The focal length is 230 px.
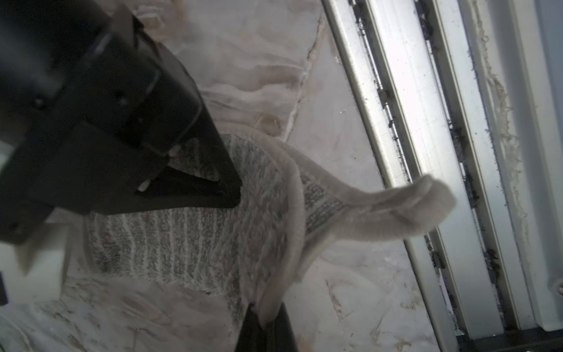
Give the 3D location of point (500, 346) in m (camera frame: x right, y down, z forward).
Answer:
(0.149, 0.109, 0.167)

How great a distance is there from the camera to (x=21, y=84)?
0.193 feet

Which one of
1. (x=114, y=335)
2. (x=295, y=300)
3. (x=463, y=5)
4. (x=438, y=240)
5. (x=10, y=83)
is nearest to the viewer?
(x=10, y=83)

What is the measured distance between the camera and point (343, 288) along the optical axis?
0.579 feet

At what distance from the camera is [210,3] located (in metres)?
0.140

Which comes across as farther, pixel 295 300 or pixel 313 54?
pixel 295 300

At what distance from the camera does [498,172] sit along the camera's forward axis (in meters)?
0.147

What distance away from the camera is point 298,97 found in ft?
0.484

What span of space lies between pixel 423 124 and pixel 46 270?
0.691ft

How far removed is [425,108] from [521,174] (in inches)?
2.63

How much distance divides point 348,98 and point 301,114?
2.9cm

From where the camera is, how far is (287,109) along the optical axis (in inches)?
5.89

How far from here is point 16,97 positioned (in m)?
0.060

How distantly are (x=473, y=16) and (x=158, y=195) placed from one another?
0.598ft

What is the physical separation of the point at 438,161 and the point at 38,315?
14.89 inches

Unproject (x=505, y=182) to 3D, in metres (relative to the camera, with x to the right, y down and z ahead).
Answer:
(0.133, 0.004, 0.148)

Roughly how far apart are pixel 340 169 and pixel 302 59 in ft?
0.225

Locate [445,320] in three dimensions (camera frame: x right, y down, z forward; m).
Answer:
(0.118, 0.098, 0.175)

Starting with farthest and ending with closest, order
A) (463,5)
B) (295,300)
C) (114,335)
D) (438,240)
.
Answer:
1. (114,335)
2. (295,300)
3. (438,240)
4. (463,5)

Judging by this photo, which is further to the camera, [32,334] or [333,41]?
[32,334]

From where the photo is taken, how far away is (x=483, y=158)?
14.6 centimetres

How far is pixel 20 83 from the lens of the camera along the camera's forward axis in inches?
2.32

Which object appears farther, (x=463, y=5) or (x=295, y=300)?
(x=295, y=300)
